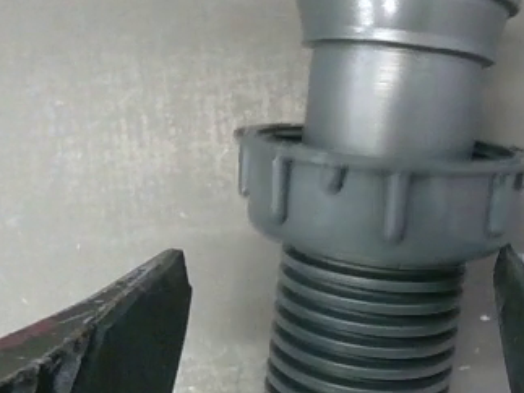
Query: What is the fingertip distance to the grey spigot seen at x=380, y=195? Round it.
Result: 0.03 m
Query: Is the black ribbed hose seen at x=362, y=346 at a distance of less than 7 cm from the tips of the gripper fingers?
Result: Yes
